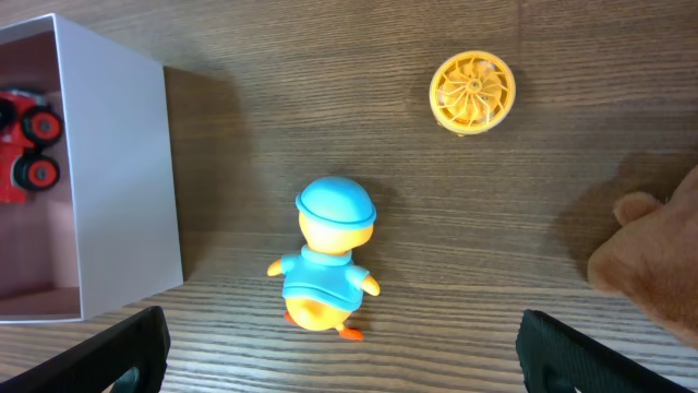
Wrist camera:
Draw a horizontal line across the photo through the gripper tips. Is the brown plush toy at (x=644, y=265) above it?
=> Yes.
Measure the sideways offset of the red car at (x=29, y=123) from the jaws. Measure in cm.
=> 26.2 cm left.
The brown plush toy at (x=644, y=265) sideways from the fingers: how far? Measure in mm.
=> 152 mm right.
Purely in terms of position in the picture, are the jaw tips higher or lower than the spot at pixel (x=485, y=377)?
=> Higher.
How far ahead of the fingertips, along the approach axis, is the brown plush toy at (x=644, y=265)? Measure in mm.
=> 77 mm.
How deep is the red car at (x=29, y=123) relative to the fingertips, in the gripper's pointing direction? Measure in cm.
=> 21.4 cm.
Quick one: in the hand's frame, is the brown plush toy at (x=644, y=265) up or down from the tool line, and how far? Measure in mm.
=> 36 mm down.
